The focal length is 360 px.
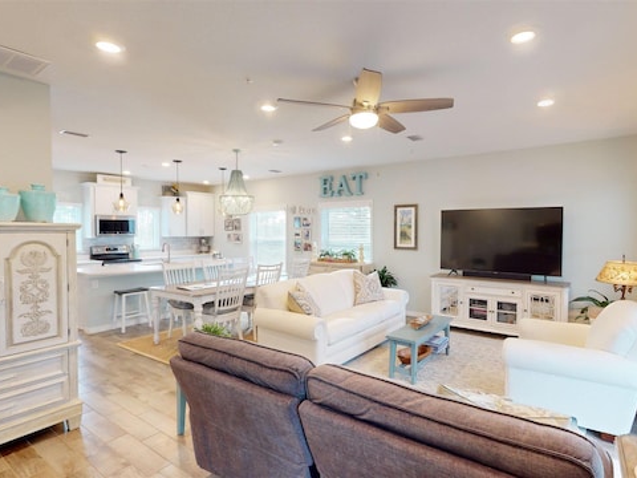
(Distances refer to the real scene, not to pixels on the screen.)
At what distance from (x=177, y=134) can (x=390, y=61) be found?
9.89 ft

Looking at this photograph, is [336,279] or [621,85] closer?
[621,85]

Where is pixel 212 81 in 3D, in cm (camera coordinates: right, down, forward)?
(-82, -124, 292)

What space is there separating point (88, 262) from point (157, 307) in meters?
3.49

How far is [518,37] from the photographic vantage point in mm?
2111

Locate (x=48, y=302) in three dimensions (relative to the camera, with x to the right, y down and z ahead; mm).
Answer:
(-1936, 455, 2752)

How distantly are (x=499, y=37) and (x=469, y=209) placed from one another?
138 inches

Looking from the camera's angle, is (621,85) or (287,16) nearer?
(287,16)

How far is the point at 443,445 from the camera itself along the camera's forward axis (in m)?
1.11

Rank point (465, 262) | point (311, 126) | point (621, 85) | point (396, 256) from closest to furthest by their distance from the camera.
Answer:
point (621, 85) → point (311, 126) → point (465, 262) → point (396, 256)

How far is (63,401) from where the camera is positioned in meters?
2.82

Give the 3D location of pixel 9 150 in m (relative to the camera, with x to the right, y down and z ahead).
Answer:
(-2.30, -0.66, 2.88)

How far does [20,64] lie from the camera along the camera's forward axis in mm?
2683

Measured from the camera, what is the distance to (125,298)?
5.56 metres

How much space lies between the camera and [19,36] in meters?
2.33

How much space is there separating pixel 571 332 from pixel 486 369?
1.01 metres

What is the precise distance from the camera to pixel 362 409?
1.29m

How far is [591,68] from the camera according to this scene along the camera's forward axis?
2492mm

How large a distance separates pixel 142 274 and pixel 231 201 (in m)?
1.87

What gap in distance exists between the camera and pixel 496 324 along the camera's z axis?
15.7 feet

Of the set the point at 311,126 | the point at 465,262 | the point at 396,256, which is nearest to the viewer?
the point at 311,126

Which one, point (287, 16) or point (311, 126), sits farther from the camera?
point (311, 126)

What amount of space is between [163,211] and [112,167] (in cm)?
174
